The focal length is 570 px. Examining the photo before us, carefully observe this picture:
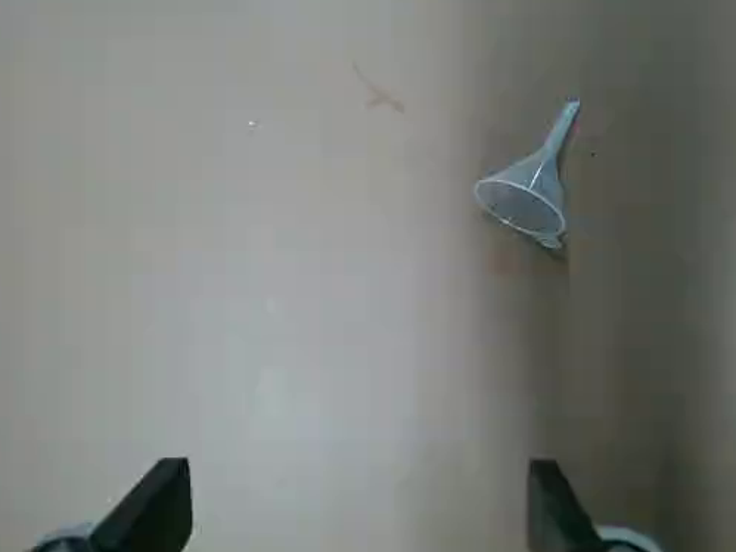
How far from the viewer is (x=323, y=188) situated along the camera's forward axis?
0.564 meters

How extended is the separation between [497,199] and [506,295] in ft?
0.311

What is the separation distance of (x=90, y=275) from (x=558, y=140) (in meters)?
0.482

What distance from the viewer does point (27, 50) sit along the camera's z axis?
56.9cm

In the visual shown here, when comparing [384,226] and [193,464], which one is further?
[193,464]

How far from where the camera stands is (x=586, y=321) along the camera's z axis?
56.0cm

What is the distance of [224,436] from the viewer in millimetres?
596

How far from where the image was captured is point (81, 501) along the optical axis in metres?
0.613

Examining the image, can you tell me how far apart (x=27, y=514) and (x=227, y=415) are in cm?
24.7

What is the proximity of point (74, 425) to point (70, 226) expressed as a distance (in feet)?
0.679

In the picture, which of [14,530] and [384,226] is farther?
[14,530]

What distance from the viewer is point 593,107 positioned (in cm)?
53.9

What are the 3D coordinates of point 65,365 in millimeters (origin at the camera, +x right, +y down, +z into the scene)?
(-311, 92, 599)

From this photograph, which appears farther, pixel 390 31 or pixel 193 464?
pixel 193 464

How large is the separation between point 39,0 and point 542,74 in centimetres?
48.8

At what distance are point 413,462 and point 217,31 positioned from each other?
1.538 ft

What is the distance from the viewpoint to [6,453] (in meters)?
0.613

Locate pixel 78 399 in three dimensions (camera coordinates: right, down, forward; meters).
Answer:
(-0.299, 0.128, 0.602)

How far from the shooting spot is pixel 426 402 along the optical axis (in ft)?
1.899

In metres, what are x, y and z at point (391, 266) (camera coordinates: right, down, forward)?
(0.024, -0.009, 0.567)

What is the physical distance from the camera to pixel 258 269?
576mm
